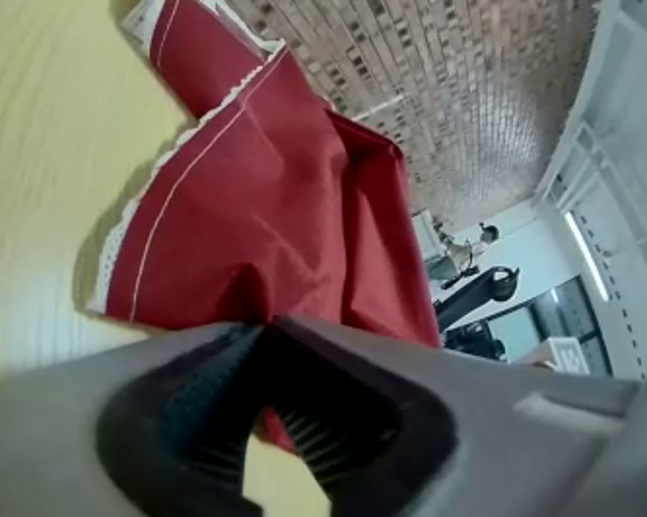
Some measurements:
**please estimate depth for the point at 424,162**
It's 7.3 ft away.

**What is the true 3D distance from the point at 447,107 to the point at 65,100?**
It's about 6.5 ft.

**Which of these is closer to the viewer: the point at 65,100 or the point at 453,47?**
The closer one is the point at 65,100.

**Which is the far one, the point at 340,34 or the point at 350,115?**
Probably the point at 350,115.

